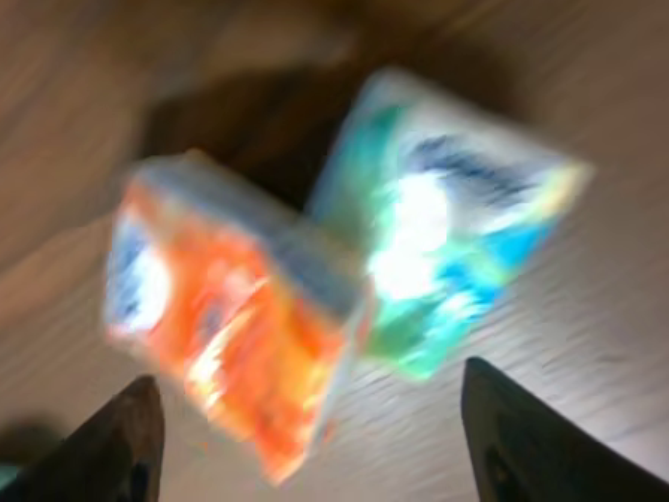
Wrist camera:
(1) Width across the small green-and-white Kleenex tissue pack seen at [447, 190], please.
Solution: 5.4 cm
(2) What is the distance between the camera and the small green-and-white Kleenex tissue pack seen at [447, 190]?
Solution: 11.2 cm
